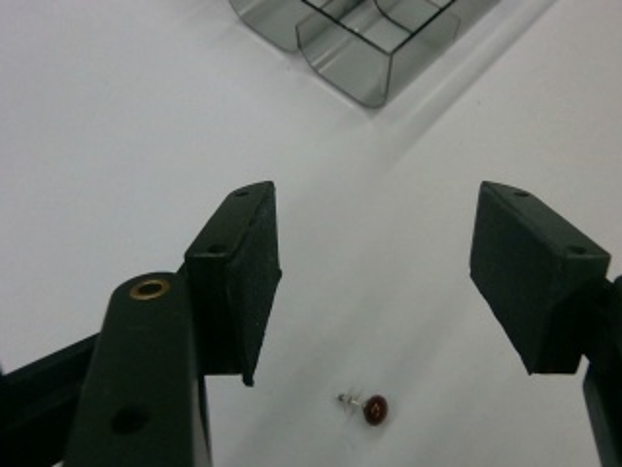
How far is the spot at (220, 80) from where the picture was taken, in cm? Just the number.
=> 24.6
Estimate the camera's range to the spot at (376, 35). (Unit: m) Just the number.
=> 0.250
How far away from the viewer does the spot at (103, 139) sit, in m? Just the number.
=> 0.236
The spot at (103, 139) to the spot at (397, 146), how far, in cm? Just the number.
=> 15.7
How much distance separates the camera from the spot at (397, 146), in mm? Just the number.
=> 219
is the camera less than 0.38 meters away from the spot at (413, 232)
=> yes
